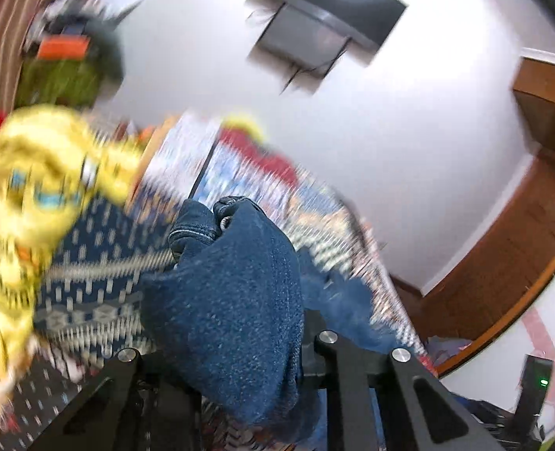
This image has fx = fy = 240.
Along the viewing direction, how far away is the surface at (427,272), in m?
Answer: approx. 1.95 meters
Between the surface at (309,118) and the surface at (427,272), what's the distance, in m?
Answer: approx. 1.78 meters
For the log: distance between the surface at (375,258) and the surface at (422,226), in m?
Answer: approx. 1.21 meters
